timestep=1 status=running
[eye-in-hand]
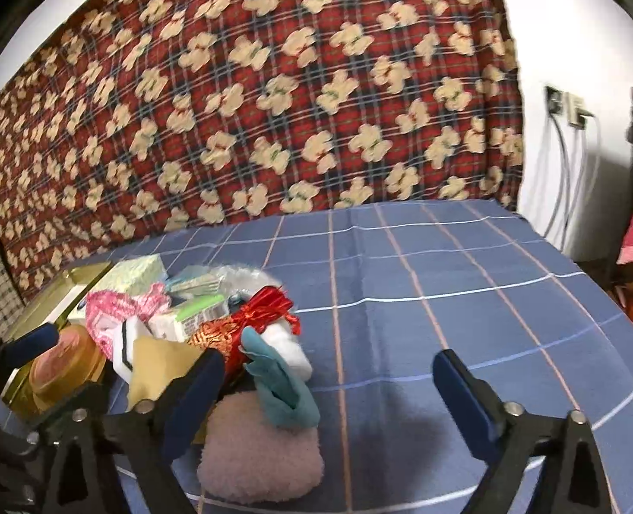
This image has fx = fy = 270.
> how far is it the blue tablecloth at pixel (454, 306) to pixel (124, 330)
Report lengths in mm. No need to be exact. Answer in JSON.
{"estimate_mm": 296}
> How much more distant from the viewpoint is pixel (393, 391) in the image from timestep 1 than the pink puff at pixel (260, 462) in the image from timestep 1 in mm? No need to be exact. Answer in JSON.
{"estimate_mm": 61}
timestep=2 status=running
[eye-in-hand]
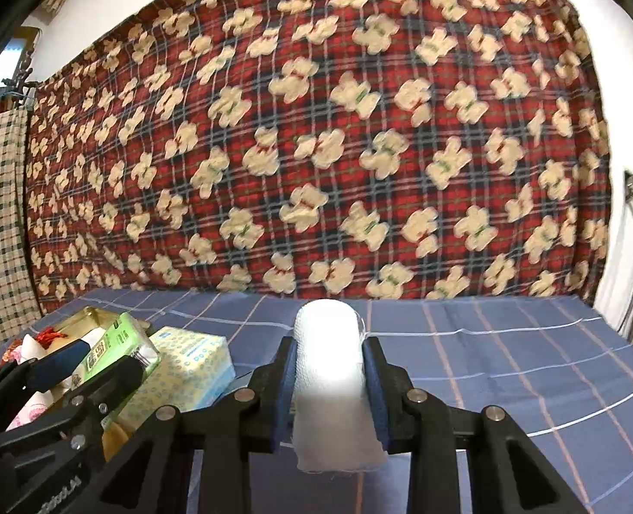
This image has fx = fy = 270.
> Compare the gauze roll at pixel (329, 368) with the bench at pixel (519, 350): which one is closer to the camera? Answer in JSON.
{"estimate": "gauze roll"}
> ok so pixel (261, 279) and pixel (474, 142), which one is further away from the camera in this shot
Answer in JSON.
{"estimate": "pixel (261, 279)"}
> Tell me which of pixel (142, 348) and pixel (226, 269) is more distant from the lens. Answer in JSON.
{"estimate": "pixel (226, 269)"}
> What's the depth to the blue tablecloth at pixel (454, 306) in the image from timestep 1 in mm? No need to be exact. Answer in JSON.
{"estimate_mm": 228}
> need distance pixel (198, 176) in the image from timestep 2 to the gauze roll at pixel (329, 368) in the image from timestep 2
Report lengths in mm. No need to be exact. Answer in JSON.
{"estimate_mm": 409}
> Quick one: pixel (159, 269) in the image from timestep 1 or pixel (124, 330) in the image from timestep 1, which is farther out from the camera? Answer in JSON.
{"estimate": "pixel (159, 269) in the image from timestep 1"}
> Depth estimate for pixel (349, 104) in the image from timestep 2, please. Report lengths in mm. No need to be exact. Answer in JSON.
{"estimate_mm": 350}
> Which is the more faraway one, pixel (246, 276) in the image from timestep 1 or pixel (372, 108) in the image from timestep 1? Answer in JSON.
{"estimate": "pixel (372, 108) in the image from timestep 1"}
